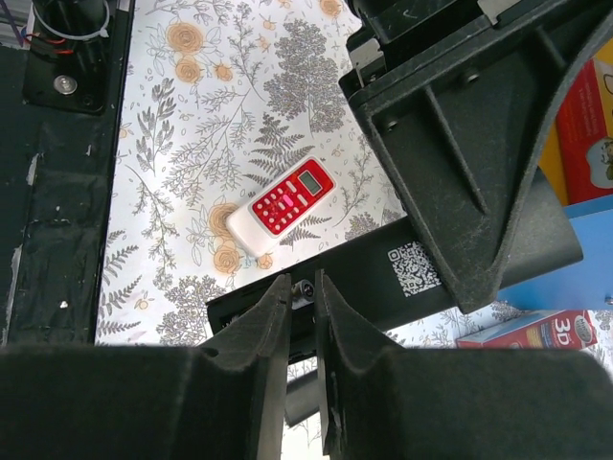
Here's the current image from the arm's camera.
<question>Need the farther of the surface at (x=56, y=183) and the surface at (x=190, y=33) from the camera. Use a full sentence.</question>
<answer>For the surface at (x=56, y=183) versus the surface at (x=190, y=33), the deeper object is the surface at (x=190, y=33).</answer>
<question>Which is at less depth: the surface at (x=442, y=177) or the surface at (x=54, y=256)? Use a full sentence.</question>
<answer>Comparing the surface at (x=442, y=177) and the surface at (x=54, y=256), the smaller distance from the camera belongs to the surface at (x=442, y=177).</answer>
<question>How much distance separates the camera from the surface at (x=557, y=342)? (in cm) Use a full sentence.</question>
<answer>In this image, the depth of the surface at (x=557, y=342) is roughly 47.1 centimetres.</answer>
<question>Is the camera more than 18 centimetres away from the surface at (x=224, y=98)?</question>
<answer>Yes</answer>
